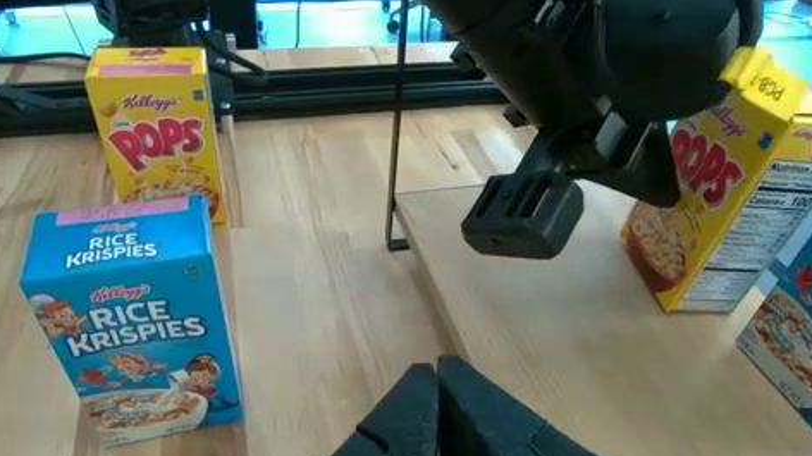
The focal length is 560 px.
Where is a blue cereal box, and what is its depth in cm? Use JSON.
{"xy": [121, 277], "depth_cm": 22.1}
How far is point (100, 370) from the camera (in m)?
0.251
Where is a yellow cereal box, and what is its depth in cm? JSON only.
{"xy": [147, 85], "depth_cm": 34.9}
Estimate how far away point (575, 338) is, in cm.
30.6
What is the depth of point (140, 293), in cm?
22.9
